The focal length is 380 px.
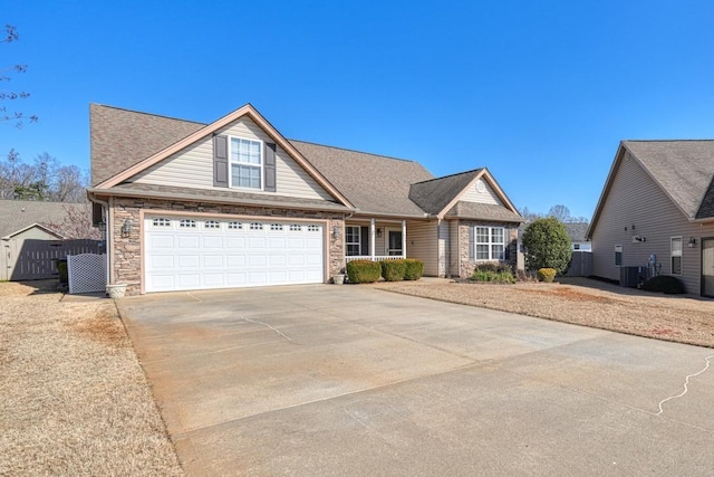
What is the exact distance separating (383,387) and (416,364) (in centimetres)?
96

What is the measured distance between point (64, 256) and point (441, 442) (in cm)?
2372

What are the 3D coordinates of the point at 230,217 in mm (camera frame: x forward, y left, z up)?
(13234, 4443, 744)

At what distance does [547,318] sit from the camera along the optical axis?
332 inches

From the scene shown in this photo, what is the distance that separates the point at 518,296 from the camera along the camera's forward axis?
478 inches

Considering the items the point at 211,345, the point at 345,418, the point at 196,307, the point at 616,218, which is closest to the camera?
the point at 345,418

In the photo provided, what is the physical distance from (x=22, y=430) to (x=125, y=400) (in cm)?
79

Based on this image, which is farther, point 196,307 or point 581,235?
point 581,235

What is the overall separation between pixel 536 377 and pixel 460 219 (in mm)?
14711

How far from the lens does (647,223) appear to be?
58.3ft

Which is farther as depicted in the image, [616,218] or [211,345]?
[616,218]

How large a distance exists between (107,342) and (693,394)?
7.92 meters

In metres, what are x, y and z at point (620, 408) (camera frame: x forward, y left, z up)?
(3.74, -2.62, -1.68)

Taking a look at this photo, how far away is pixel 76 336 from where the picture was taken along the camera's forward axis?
254 inches

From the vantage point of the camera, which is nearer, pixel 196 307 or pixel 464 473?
pixel 464 473

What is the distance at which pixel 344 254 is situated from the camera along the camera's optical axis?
15969 mm

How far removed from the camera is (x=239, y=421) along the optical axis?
11.2ft

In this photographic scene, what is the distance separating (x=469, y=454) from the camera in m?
2.89

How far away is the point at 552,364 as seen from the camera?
16.9ft

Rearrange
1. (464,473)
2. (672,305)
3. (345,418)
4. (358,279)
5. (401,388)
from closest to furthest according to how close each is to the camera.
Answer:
(464,473)
(345,418)
(401,388)
(672,305)
(358,279)

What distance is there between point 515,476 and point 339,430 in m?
1.41

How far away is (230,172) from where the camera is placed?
1354 cm

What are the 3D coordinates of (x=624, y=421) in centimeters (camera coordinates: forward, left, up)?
(345, -244, -167)
